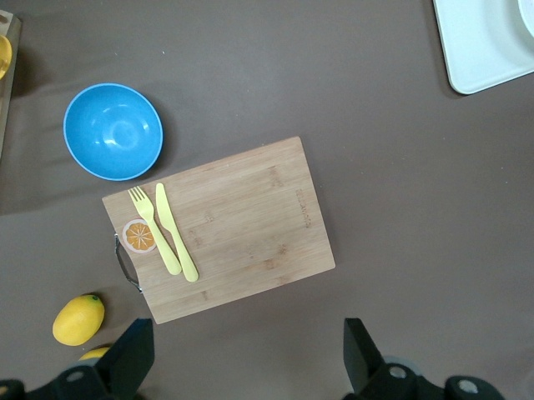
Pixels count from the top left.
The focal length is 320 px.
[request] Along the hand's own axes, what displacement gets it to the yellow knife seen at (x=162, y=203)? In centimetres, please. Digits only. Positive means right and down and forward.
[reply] [-16.1, -3.1, 35.4]
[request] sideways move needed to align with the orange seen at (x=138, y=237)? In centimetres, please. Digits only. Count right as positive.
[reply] -20.3
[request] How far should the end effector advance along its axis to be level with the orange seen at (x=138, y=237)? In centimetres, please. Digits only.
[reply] 35.5
